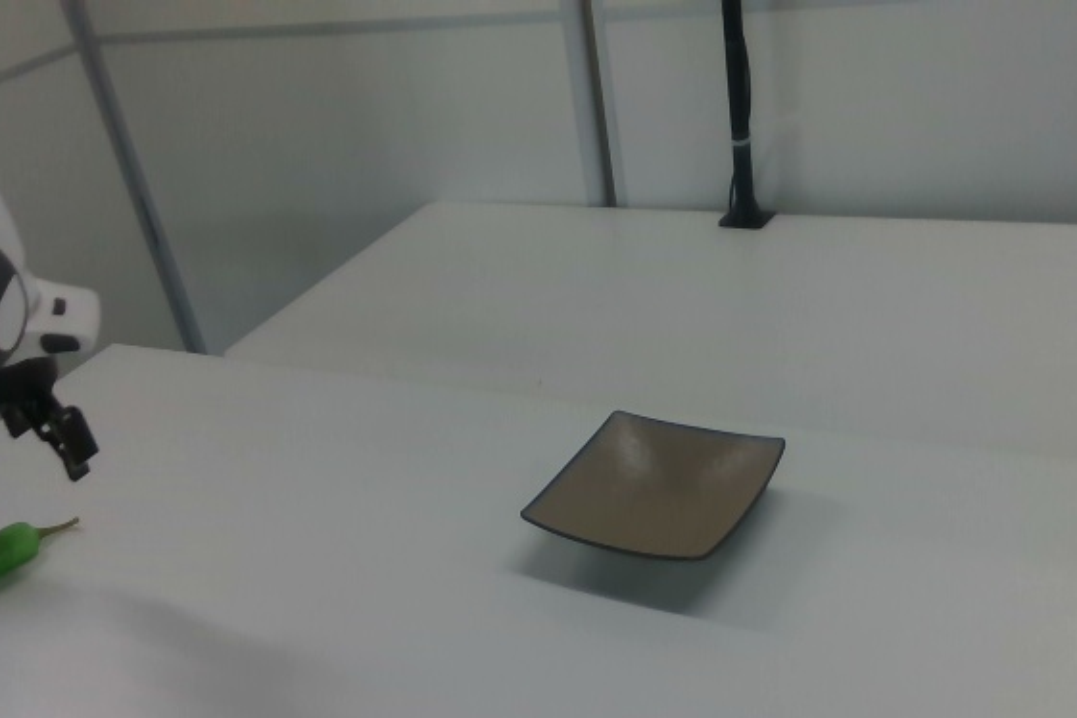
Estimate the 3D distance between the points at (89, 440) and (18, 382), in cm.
9.0
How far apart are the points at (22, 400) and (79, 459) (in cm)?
8.0
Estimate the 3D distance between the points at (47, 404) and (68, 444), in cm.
4.4
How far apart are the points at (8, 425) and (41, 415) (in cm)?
10.9
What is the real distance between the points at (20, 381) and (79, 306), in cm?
9.1
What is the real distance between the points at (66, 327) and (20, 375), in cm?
7.1
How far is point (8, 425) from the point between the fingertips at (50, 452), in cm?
4.9
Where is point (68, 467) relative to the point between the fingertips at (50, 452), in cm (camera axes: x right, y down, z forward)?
3.6, 1.6, -4.0
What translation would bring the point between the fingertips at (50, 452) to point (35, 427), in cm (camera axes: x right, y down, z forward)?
2.1, -2.4, -7.7
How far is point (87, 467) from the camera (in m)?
1.19
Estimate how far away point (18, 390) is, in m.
1.09
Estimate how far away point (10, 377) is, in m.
1.08
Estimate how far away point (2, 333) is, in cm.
95.0
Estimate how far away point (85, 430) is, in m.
1.14
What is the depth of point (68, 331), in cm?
105.5
